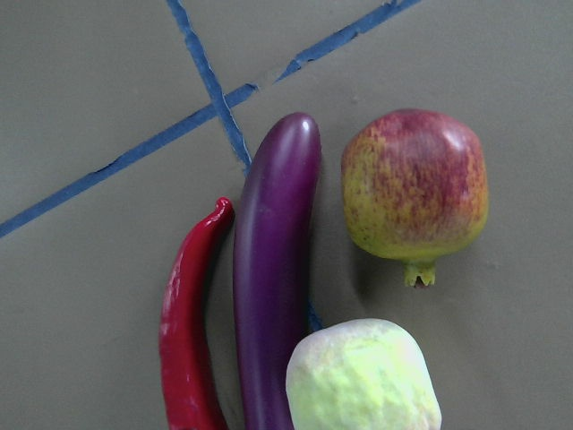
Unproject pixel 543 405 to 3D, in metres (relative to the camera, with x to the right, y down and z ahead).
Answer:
(0.140, 0.105, 0.226)

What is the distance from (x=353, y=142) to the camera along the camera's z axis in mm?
203

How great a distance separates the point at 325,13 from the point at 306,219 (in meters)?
0.137

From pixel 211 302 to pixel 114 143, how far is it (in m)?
0.137

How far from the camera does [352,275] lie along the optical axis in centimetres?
25.5

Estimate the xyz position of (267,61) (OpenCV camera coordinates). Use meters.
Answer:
(-0.014, -0.102, 0.277)

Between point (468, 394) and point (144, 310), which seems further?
point (144, 310)

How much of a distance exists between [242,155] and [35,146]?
171 millimetres

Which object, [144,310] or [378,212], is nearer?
[378,212]

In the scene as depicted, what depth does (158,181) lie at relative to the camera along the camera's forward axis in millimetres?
292

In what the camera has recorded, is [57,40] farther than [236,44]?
Yes

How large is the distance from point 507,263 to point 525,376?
63 mm

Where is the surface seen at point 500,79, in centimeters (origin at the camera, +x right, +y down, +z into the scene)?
(12.4, -7.8, 24.0)

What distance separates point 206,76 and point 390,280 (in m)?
0.184

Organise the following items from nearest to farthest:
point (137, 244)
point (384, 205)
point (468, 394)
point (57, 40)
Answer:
point (384, 205) < point (468, 394) < point (137, 244) < point (57, 40)

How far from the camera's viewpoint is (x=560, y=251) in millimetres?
228

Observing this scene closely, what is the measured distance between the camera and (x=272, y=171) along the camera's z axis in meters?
0.231

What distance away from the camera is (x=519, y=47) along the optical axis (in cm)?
23.9

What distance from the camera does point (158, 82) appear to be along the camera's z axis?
0.973ft

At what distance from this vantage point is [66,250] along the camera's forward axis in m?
0.308

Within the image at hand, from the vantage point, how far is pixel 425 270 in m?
0.205

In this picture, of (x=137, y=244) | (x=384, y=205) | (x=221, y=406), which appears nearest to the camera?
(x=384, y=205)

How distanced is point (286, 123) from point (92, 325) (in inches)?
7.96
